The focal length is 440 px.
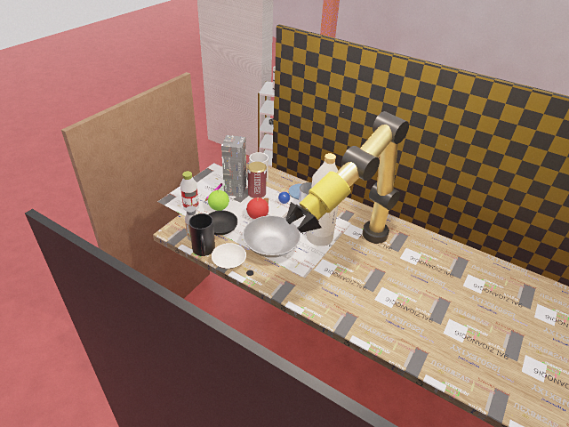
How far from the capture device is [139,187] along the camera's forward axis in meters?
1.72

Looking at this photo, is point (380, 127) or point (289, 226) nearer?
point (380, 127)

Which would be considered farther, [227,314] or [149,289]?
[227,314]

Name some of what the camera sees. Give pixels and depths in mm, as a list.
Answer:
- bowl (223, 221): 1469 mm
- mug (202, 237): 1276 mm
- bottle (189, 191): 1452 mm
- box (234, 165): 1496 mm

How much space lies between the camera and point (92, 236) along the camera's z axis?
2.67 m

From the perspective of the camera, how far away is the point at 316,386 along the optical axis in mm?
714

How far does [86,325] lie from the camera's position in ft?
3.97

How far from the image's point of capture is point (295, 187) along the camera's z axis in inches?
64.42

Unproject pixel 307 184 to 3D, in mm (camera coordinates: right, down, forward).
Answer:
(78, -99, 1510)

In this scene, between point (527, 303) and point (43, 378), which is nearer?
point (527, 303)

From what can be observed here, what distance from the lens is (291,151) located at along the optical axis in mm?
1865

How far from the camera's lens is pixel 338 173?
1071mm

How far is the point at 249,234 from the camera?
139.6cm

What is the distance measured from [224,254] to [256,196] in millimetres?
296

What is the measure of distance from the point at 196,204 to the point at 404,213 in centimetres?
80.2

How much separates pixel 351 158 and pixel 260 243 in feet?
1.52

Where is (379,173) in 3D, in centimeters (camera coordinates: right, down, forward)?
(27.3, -11.7, 126.7)

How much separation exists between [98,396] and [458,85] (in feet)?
6.17
